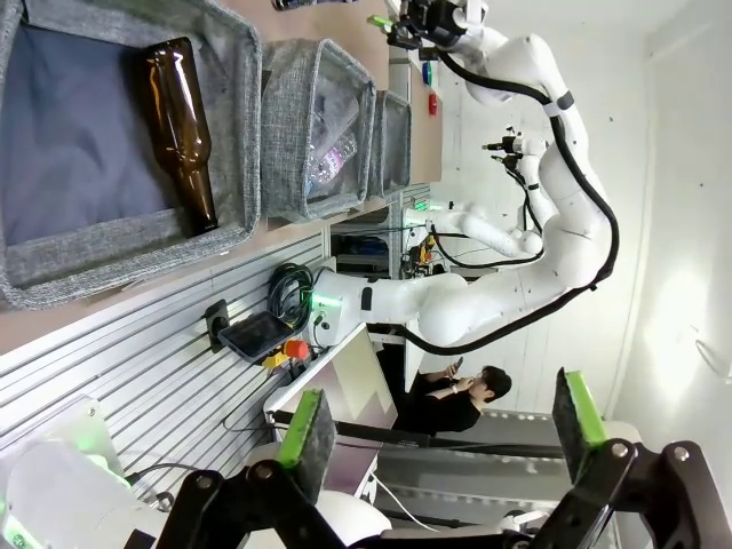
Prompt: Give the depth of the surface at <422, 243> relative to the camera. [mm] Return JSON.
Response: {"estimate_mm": 2252}

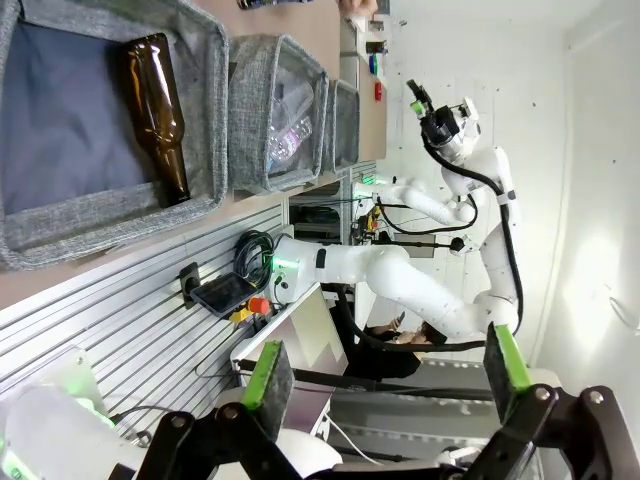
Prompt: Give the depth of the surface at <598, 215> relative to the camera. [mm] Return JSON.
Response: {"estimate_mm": 2348}

